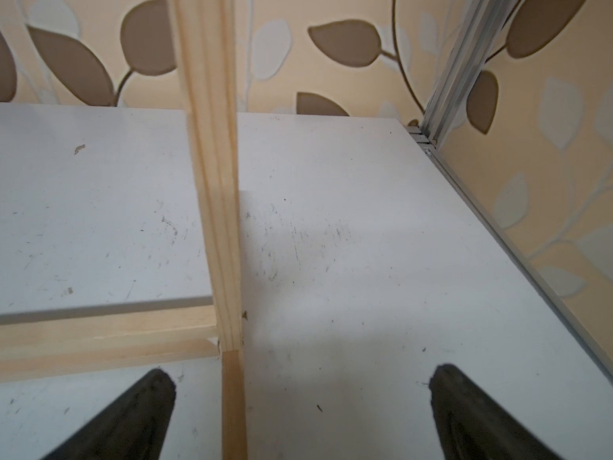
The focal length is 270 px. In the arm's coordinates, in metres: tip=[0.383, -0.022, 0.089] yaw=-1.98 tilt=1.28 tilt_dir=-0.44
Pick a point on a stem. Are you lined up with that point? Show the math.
Stem: at (398, 58)
Spot straight below the gripper: (286, 438)
Error right in the picture ≈ 0.139 m
Error up in the picture ≈ 0.398 m
Picture right, in the arm's axes = (cos(yaw), sin(yaw)) = (cos(-1.98), sin(-1.98)) = (-0.398, -0.917)
Picture up, in the arm's axes = (-sin(yaw), cos(yaw)) = (0.917, -0.398)
Move = error right * picture right + error up * picture up = 0.139 * (-0.398, -0.917) + 0.398 * (0.917, -0.398) = (0.310, -0.286) m
Target = tip + move = (0.383, -0.022) + (0.310, -0.286) = (0.693, -0.308) m
Distance to move = sqrt(0.310^2 + (-0.286)^2) = 0.422 m
Lined up (within 0.02 m)? 0.422 >= 0.02, so no
